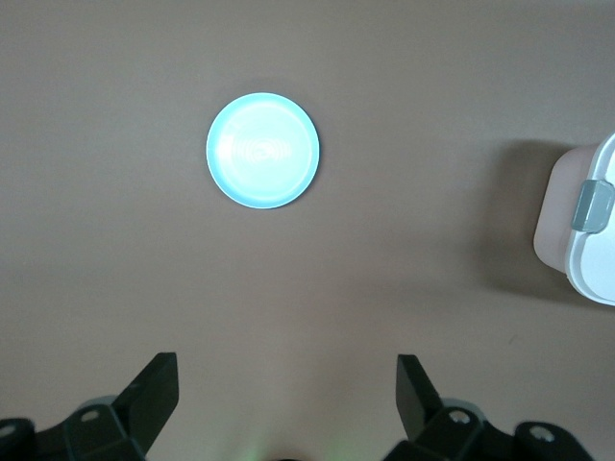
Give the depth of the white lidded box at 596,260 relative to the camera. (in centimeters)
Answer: It's about 46.8cm away.
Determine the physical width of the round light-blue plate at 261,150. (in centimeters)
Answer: Around 18.7cm across.
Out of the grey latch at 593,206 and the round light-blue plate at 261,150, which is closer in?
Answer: Looks like the grey latch.
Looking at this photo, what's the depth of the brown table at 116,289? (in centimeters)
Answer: It's about 66.8cm away.
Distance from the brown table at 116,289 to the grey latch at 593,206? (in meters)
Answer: That's roughly 0.743m.
